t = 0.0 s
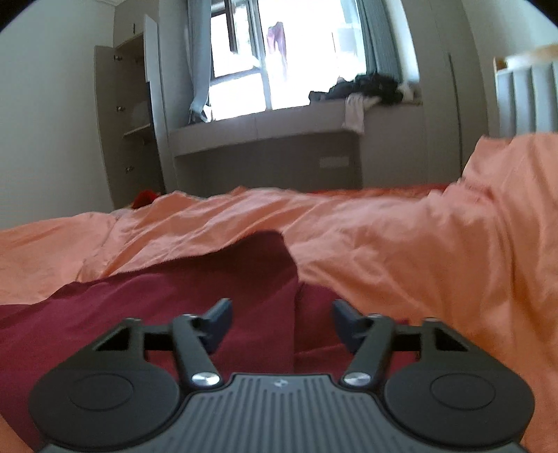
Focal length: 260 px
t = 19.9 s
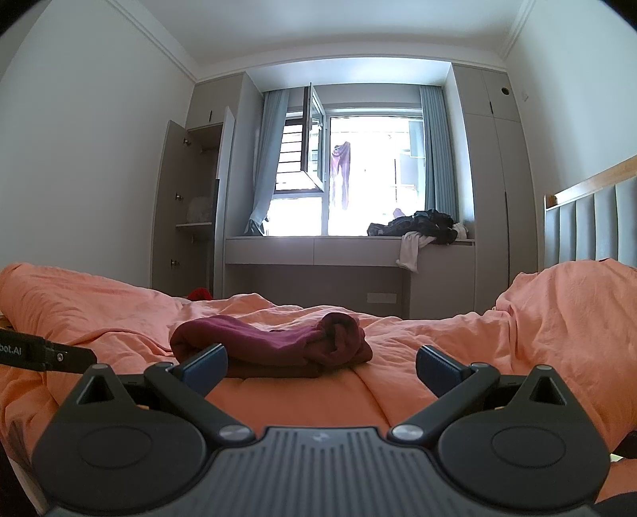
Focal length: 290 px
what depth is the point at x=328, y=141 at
about 2733 mm
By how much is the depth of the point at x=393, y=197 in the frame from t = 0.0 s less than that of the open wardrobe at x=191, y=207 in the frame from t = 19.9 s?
1405 mm
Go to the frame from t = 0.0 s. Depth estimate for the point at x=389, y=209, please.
about 417 mm
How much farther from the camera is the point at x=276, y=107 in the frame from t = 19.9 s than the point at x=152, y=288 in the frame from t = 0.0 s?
2304 mm
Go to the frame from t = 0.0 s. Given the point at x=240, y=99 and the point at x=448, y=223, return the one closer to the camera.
the point at x=448, y=223
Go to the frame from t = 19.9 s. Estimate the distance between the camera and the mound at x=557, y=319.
about 469 mm
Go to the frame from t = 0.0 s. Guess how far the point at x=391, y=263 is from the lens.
about 270 mm
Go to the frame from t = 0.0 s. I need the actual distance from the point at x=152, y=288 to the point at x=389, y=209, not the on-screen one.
about 378 mm
